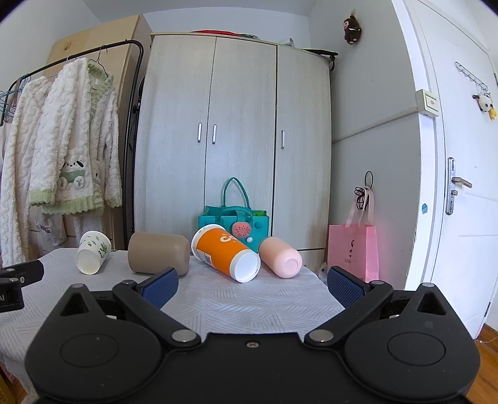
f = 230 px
**Putting the pink cup seen at (284, 260) and the brown cup seen at (151, 253) in a lunchbox without changing their sideways order in the image, on which side does the pink cup seen at (284, 260) end up: right or left?**
right

**After rotating the picture half a turn, is the brown cup seen at (151, 253) on the right or left of the pink cup seen at (284, 260)?**
right

